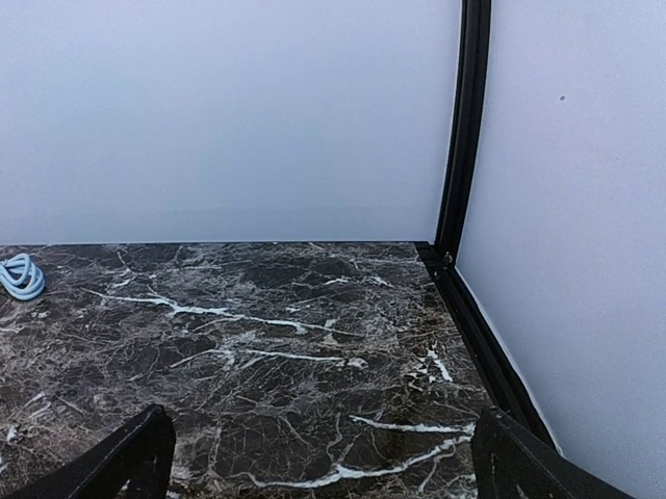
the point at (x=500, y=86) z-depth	14.1 in
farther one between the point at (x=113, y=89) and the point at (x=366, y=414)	The point at (x=113, y=89)
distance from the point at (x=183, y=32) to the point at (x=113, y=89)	4.9 in
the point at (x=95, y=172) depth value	17.4 in
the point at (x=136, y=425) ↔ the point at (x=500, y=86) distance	17.8 in
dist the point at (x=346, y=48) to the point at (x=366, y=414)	15.7 in
